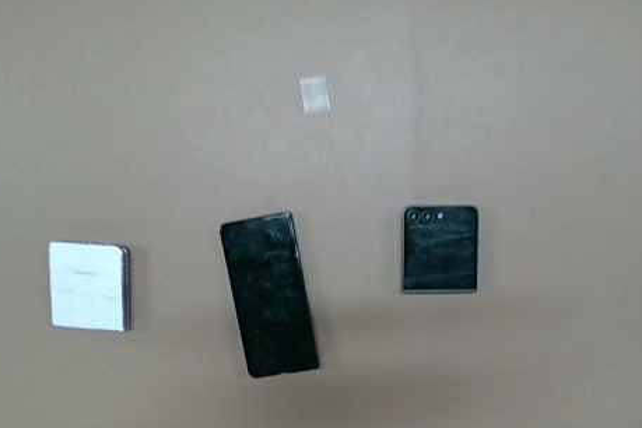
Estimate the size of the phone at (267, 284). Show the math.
True size: about 15.5 cm
Edge pixels: (254, 219), (285, 372)
Apparent size = sqrt((285 - 254)^2 + (372 - 219)^2) = 156 px
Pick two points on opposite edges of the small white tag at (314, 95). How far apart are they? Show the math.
True size: about 3.3 cm
Edge pixels: (311, 77), (318, 112)
Apparent size = sqrt((318 - 311)^2 + (112 - 77)^2) = 36 px
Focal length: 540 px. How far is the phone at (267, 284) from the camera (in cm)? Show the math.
Distance from the camera = focal length * true size / apparent size = 540 * 15.5 / 156 = 53.7 cm
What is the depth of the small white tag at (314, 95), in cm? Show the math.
Distance from the camera = focal length * true size / apparent size = 540 * 3.3 / 36 = 49.5 cm
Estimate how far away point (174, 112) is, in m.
0.505
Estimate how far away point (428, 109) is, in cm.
49.8
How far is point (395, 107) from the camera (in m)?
0.498
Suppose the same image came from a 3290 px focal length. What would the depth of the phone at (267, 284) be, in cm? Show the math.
Distance from the camera = focal length * true size / apparent size = 3290 * 15.5 / 156 = 326.9 cm
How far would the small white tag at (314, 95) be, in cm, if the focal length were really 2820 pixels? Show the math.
Distance from the camera = focal length * true size / apparent size = 2820 * 3.3 / 36 = 258.5 cm
